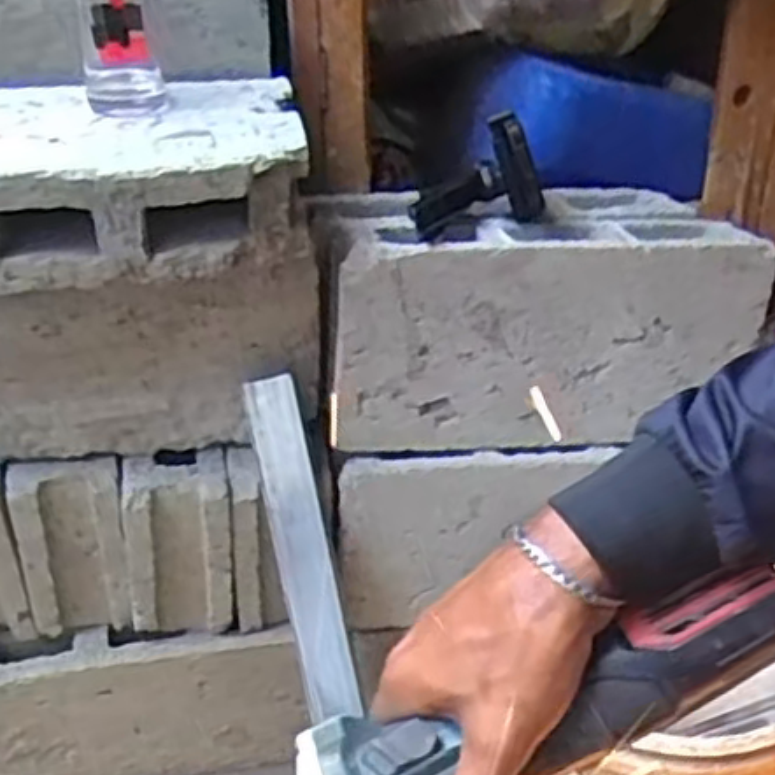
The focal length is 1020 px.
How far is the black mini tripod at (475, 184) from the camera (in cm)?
88.8
